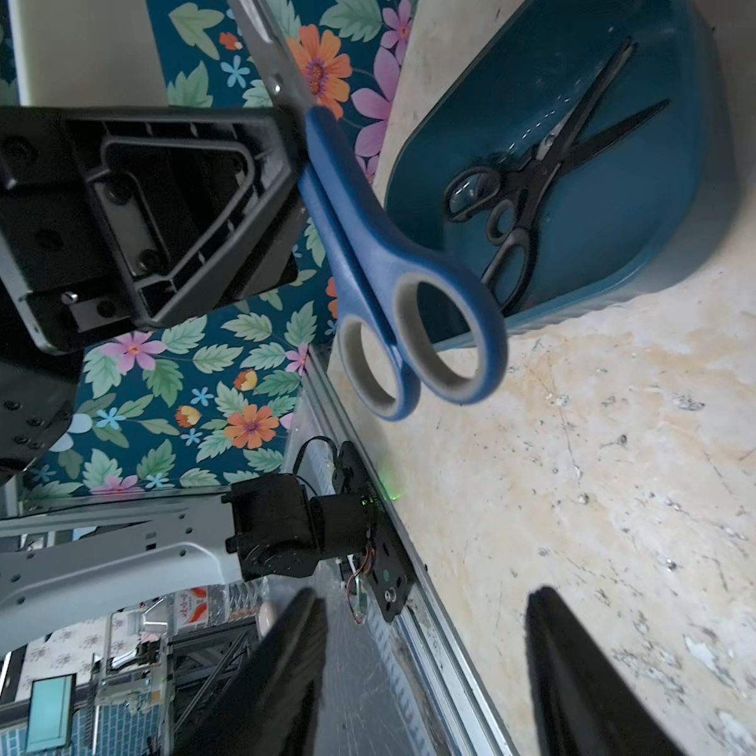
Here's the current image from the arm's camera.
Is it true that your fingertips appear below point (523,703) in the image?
no
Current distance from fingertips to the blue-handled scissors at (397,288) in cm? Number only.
6.7
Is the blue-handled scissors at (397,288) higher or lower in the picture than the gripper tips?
higher
